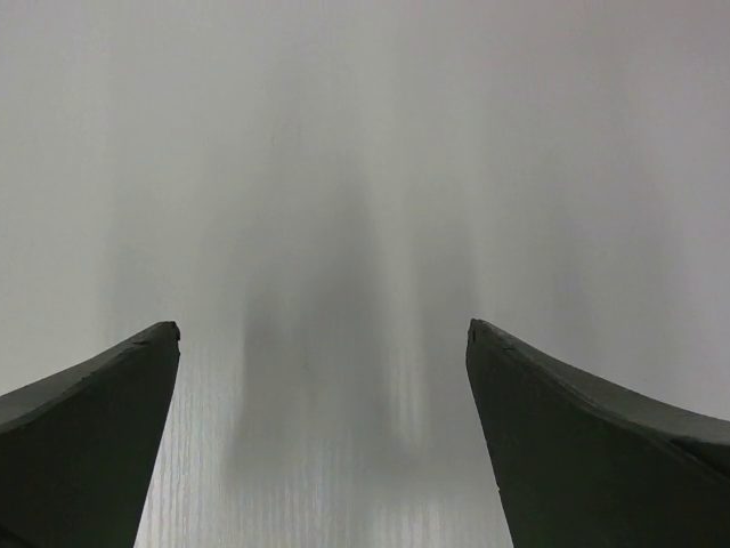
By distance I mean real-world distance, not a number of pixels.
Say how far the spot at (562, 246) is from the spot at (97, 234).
191 mm
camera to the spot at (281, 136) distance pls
209 mm
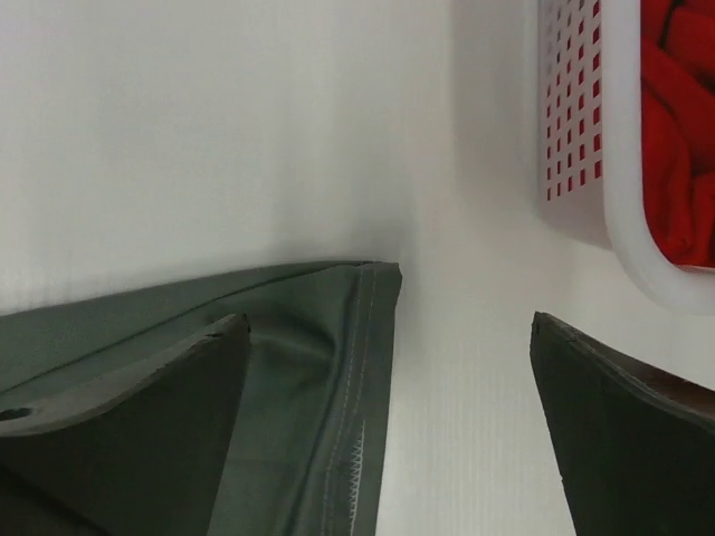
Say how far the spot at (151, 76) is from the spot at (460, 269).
171 mm
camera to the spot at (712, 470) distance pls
61 mm
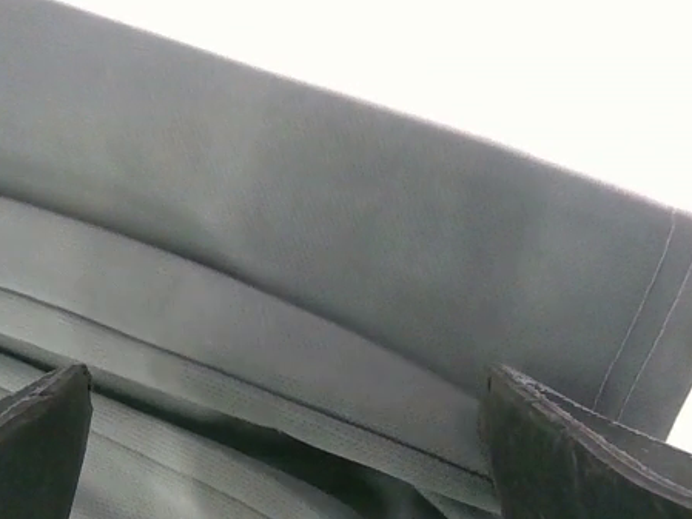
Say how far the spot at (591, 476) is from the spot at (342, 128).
118 mm
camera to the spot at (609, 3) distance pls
185 mm
